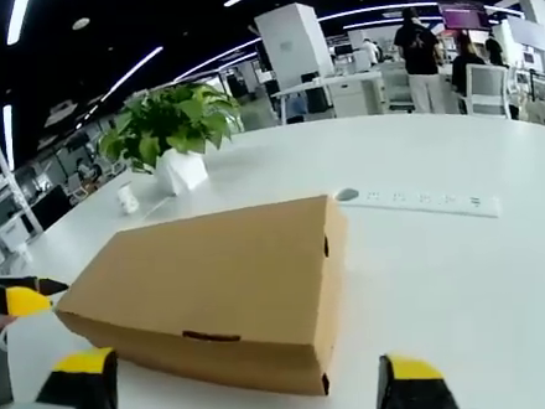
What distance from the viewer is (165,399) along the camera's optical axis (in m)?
0.18

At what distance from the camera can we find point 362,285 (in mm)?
249

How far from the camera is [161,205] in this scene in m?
0.66

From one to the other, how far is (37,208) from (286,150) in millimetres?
2479

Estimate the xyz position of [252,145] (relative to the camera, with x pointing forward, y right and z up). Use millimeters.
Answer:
(916, -70, 211)

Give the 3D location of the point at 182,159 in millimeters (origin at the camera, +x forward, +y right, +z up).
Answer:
(649, -232, 122)

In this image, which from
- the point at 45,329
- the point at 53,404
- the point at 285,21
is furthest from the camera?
the point at 285,21

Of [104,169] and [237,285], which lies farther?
[104,169]

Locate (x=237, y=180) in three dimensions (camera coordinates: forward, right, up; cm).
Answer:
(63.2, -8.5, 5.9)

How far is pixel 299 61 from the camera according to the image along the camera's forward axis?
15.600ft

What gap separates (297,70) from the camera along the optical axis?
15.949 ft

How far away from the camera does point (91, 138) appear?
198.78 inches

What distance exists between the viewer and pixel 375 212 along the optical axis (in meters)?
0.35

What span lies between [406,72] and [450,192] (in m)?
2.54

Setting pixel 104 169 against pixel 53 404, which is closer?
pixel 53 404

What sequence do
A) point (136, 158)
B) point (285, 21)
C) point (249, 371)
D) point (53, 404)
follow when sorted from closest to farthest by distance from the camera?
1. point (53, 404)
2. point (249, 371)
3. point (136, 158)
4. point (285, 21)

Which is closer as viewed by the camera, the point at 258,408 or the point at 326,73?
the point at 258,408

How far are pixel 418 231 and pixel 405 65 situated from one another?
8.508ft

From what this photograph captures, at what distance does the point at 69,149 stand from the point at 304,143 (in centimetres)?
630.8

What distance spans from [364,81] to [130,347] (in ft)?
10.59

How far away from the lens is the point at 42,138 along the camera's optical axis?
4121 mm

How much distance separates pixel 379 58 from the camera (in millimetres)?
5188

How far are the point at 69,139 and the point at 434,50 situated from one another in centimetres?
686.6
